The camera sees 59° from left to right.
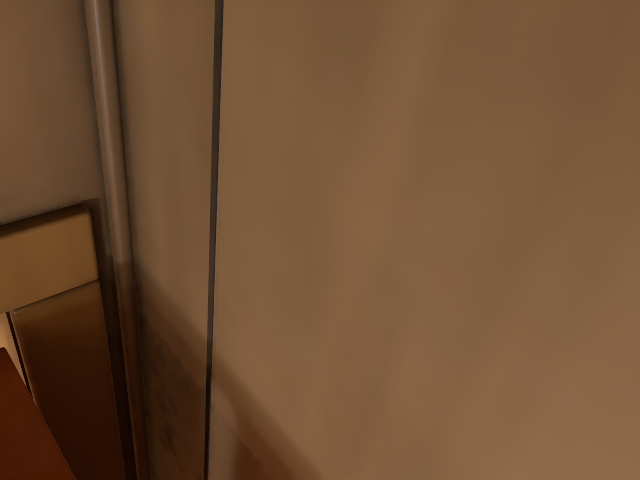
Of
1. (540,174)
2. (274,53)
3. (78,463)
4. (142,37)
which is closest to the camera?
(540,174)

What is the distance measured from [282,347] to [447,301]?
112 mm

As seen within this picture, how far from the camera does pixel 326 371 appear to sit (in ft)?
0.794

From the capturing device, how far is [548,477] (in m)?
0.166

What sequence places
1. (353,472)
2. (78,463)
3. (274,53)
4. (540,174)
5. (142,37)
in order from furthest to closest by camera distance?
(78,463), (142,37), (353,472), (274,53), (540,174)

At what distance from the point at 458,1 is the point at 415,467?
0.163 m

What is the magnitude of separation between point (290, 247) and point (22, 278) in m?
0.194

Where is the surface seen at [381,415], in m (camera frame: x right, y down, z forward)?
(0.024, 0.068, 0.221)

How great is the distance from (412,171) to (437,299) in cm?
4.1

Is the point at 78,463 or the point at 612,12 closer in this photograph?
the point at 612,12

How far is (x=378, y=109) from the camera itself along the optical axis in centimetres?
17.1

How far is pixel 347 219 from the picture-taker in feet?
0.652

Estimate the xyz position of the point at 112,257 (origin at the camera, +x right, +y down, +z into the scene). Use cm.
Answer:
(-14.1, 1.2, 38.7)

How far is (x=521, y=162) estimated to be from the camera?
0.459ft

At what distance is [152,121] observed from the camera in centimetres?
29.5

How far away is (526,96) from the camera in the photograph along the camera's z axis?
133mm

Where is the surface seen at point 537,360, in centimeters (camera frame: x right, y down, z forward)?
(5.9, 3.3, 15.5)

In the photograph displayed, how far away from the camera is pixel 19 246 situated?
0.322 m

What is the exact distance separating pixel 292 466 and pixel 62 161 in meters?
0.212

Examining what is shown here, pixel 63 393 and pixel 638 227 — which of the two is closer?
pixel 638 227

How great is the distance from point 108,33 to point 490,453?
0.260 metres

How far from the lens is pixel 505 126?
0.460 ft

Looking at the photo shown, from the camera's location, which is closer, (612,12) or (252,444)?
(612,12)
